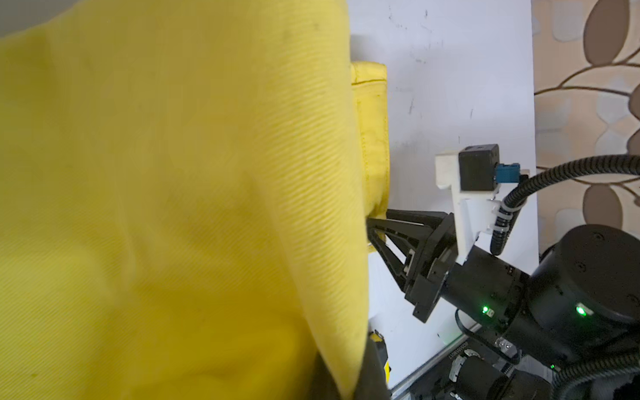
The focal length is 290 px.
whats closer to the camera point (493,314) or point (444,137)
That's point (493,314).
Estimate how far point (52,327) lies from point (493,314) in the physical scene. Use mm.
I get 279 mm.
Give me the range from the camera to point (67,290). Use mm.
Depth: 146 mm.
